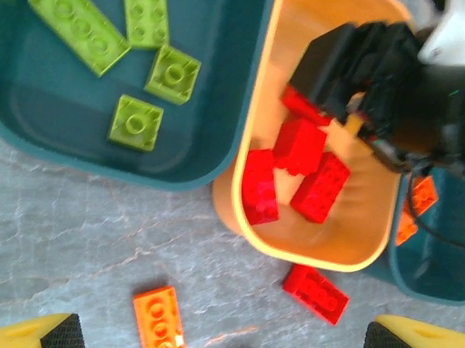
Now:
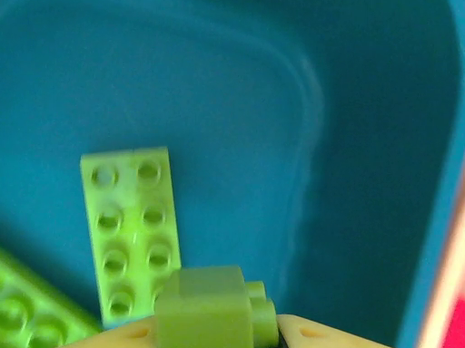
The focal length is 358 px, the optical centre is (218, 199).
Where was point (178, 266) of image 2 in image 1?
[167, 26]
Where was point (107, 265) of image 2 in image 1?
[129, 17]
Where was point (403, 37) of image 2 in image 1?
out of view
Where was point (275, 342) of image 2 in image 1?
on the gripper
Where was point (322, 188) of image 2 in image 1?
[228, 4]
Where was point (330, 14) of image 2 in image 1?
out of view
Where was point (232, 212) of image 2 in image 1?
[186, 13]
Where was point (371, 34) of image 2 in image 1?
out of view
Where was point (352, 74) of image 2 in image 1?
out of view
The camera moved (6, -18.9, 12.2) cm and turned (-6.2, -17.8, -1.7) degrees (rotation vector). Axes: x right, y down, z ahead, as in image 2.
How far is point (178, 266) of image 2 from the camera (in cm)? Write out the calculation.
Match in image 1: (167, 26)
Lens distortion: small
With the camera's turn undone = (167, 26) rotated by (6.2, 17.8, 1.7) degrees = (286, -26)
Parallax in y = -26 - 266 = -292 px
Pixels from centre = -26 - 199 = -225 px
Depth = (focal length * move down - pixels from centre * move ahead) / parallax = (358 * (-18.9) - (-225) * 12.2) / (-292) = (-6766.2 - (-2745)) / (-292) = -4021.2 / (-292) = 13.8 cm
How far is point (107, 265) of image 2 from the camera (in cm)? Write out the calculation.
Match in image 1: (129, 17)
Lens distortion: small
With the camera's turn undone = (129, 17) rotated by (6.2, 17.8, 1.7) degrees = (246, -30)
Parallax in y = -30 - 265 = -295 px
Pixels from centre = -30 - 199 = -229 px
Depth = (focal length * move down - pixels from centre * move ahead) / parallax = (358 * (-18.9) - (-229) * 12.2) / (-295) = (-6766.2 - (-2793.8)) / (-295) = -3972.4 / (-295) = 13.5 cm
